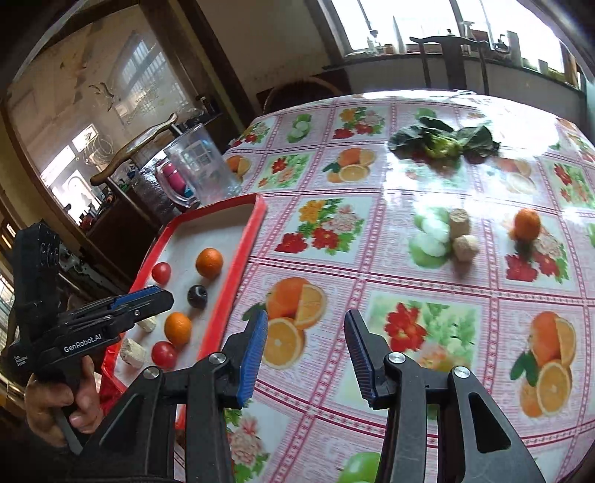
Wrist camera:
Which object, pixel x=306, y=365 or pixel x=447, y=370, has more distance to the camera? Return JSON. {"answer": "pixel x=306, y=365"}
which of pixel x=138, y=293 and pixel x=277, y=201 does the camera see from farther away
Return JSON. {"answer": "pixel x=277, y=201"}
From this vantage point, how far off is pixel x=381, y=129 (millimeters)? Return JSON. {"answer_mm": 336}
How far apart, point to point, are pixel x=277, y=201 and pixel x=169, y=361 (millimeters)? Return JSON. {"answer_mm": 260}
